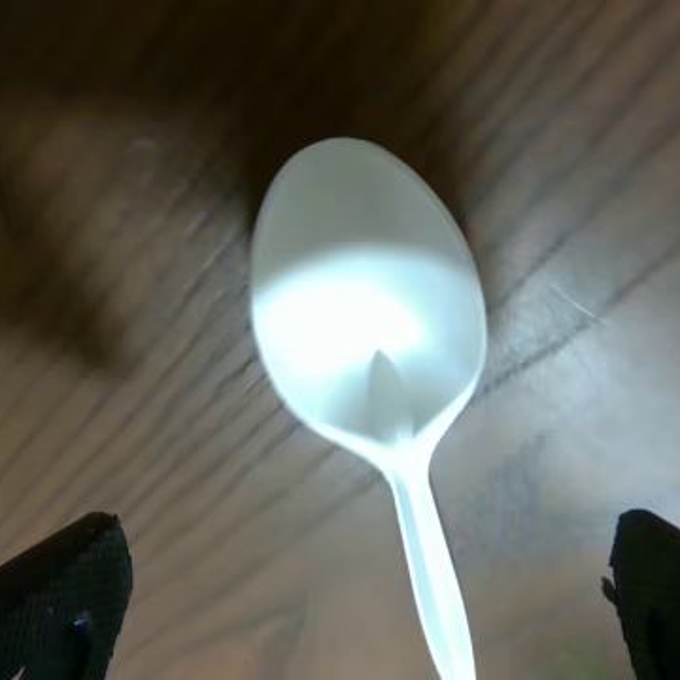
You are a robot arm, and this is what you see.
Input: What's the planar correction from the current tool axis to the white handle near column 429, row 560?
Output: Right: 0.6 inches, down: 1.4 inches.
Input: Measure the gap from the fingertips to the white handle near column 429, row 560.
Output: ~2.0 inches.
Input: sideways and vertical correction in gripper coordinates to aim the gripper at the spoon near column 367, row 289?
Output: Right: 0.1 inches, up: 1.5 inches.
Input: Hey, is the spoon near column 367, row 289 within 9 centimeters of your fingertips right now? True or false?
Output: True.
